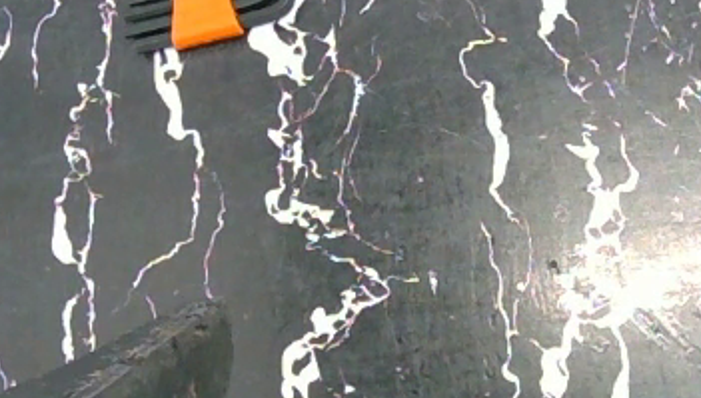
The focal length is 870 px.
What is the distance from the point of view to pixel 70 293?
0.403 m

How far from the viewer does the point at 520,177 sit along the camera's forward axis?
365 mm

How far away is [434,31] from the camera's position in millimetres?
392

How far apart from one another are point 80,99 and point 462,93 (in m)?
0.178

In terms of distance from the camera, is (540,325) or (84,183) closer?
(540,325)

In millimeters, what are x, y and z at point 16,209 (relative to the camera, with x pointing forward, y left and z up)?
(419, 148, -5)

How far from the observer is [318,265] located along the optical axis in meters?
0.378

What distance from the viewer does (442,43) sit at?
15.32 inches

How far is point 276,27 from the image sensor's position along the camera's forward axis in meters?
0.411

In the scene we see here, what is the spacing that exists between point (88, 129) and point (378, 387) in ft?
0.593

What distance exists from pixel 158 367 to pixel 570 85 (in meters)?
0.285

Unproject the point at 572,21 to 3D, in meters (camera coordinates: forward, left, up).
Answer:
(0.377, -0.099, 0.079)

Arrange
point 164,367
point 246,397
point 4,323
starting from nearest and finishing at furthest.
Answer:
point 164,367
point 246,397
point 4,323

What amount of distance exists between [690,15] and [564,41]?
0.057m

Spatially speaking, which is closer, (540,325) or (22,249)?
(540,325)

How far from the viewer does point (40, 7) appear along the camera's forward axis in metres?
0.443

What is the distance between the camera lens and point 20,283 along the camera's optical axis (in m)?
0.410

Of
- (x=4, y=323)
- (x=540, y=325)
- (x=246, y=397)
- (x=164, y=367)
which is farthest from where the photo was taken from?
(x=4, y=323)

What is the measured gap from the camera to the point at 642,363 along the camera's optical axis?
334mm

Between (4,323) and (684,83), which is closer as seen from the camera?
(684,83)

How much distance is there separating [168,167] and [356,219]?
91 millimetres

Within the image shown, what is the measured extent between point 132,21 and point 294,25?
78 mm

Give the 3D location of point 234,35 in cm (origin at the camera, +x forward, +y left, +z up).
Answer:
(41.0, 5.0, 7.5)
